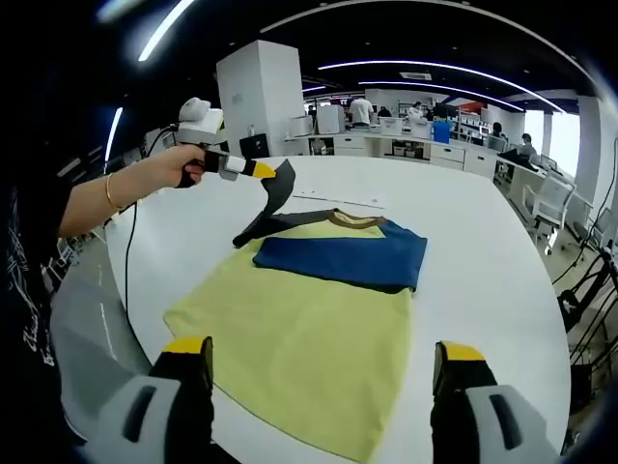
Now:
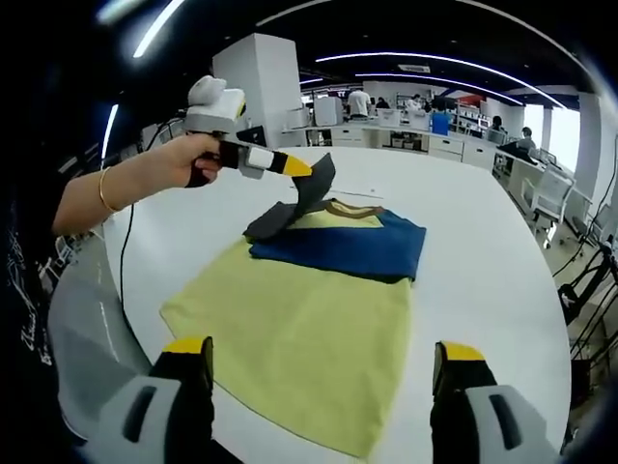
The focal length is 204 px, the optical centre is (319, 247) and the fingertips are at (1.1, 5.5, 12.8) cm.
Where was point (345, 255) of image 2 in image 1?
[347, 265]
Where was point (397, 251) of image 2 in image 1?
[398, 261]
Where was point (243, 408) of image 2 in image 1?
[246, 413]
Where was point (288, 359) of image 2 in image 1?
[290, 365]
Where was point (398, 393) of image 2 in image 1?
[398, 400]
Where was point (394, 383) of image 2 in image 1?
[394, 390]
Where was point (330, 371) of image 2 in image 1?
[332, 378]
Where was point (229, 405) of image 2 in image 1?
[231, 410]
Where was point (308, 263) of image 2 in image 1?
[310, 272]
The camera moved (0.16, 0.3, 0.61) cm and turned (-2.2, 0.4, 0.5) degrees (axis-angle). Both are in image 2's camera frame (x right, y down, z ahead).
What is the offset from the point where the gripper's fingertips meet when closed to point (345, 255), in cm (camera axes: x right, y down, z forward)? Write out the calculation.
Match in image 1: (347, 265)
Lens distortion: small
Without the rotation = (347, 265) rotated by (2.2, -0.4, -0.5) degrees = (346, 257)
Parallax in y = 257 - 255 = 2 px, too small to triangulate
Depth by eye ~ 32.8 cm
Right of the camera = (x - centre x) * depth / focal length = (345 - 319) * 32.8 / 204 = 4.2 cm
Down from the camera = (y - centre y) * depth / focal length = (255 - 247) * 32.8 / 204 = 1.3 cm
From the fingertips = (right, down, depth) - fingertips = (4.2, 1.3, 32.8) - (1.1, 5.5, 12.8) = (3.1, -4.2, 20.0) cm
Is that point where the fingertips would close? no
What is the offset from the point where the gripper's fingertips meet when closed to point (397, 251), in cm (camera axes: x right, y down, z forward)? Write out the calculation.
Match in image 1: (398, 261)
Lens distortion: small
Without the rotation = (398, 261) rotated by (2.2, -0.4, -0.5) degrees = (396, 252)
Parallax in x = 396 - 397 = -1 px, too small to triangulate
Depth by eye ~ 31.9 cm
Right of the camera ~ 12.8 cm
Down from the camera ~ 0.7 cm
From the fingertips = (right, down, depth) - fingertips = (12.8, 0.7, 31.9) - (1.1, 5.5, 12.8) = (11.7, -4.8, 19.1) cm
Is that point where the fingertips would close? no
